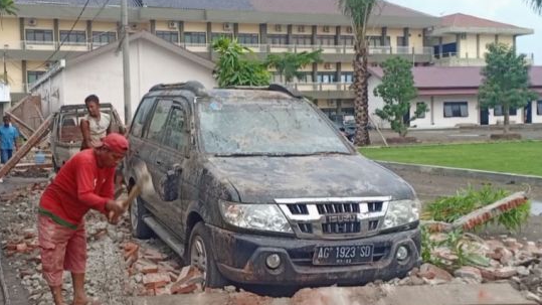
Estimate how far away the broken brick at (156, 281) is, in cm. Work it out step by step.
Endpoints: (142, 281), (170, 279)
Actual span ≈ 24.7 cm
Apparent span = √((170 − 142)² + (281 − 279)²) = 28 px
Focal length ≈ 650 px
Distance from the camera = focal length × actual span ÷ apparent span = 650 × 24.7 ÷ 28 = 573.4 cm
